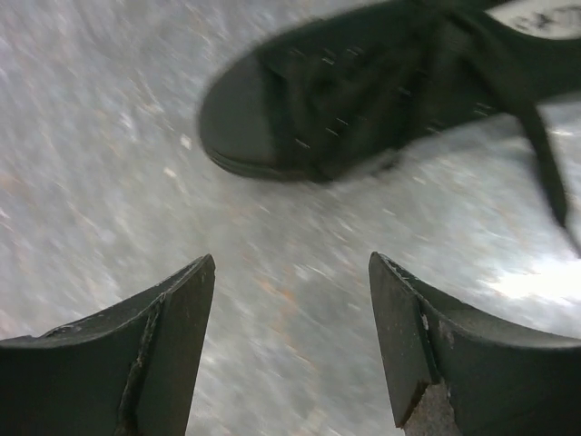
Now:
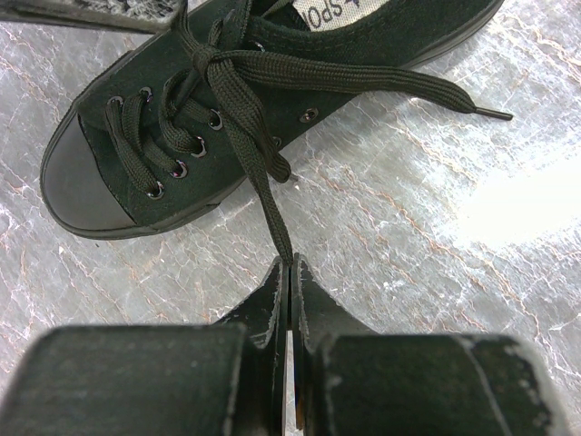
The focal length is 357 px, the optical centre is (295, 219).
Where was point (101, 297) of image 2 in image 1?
[192, 226]
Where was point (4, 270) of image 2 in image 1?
[109, 176]
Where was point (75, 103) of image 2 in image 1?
[255, 44]
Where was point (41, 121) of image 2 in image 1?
[192, 53]
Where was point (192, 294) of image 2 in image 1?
[281, 247]
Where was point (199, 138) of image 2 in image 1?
[370, 105]
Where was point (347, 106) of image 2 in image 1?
[494, 120]
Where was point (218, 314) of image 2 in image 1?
[301, 273]
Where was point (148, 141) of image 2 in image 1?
[320, 94]
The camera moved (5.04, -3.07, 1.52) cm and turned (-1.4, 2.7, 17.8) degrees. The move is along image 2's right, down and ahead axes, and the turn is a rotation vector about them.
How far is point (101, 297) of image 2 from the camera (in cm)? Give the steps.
Same point in image 1: (192, 226)
Lens distortion: small
Without the rotation = (192, 226) rotated by (1.4, -2.7, -17.8) degrees = (180, 252)
Parallax in x = 180 - 101 = 79 px
Pixels from centre = 180 - 295 = -115 px
Depth = (focal length * move right - pixels from centre * move ahead) / parallax = (357 * 5.04 - (-115) * 1.52) / 79 = (1799.28 - (-174.8)) / 79 = 1974.08 / 79 = 25.0 cm
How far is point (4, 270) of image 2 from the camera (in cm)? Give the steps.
Same point in image 1: (109, 176)
Lens distortion: small
Without the rotation = (109, 176) rotated by (1.4, -2.7, -17.8) degrees = (81, 229)
Parallax in x = 81 - 4 = 77 px
Pixels from centre = 81 - 295 = -214 px
Depth = (focal length * move right - pixels from centre * move ahead) / parallax = (357 * 5.04 - (-214) * 1.52) / 77 = (1799.28 - (-325.28)) / 77 = 2124.56 / 77 = 27.6 cm
